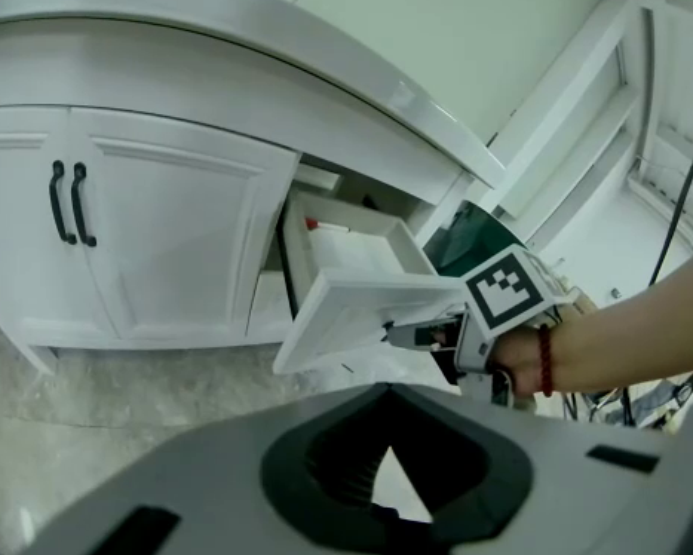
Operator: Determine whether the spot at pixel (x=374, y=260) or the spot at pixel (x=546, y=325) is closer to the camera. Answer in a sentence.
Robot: Comparing how far the spot at pixel (x=374, y=260) and the spot at pixel (x=546, y=325) are from the camera, the nearer is the spot at pixel (x=546, y=325).
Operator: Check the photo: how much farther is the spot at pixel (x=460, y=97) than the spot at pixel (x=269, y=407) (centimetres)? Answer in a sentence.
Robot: Relative to the camera, the spot at pixel (x=460, y=97) is deeper than the spot at pixel (x=269, y=407) by 20.4 centimetres.
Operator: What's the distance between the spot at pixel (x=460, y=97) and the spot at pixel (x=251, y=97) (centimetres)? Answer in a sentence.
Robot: The spot at pixel (x=460, y=97) and the spot at pixel (x=251, y=97) sit about 113.8 centimetres from each other.
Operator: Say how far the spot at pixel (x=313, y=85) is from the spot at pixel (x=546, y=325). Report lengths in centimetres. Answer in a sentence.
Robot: From the spot at pixel (x=313, y=85) to the spot at pixel (x=546, y=325) it is 35.7 centimetres.
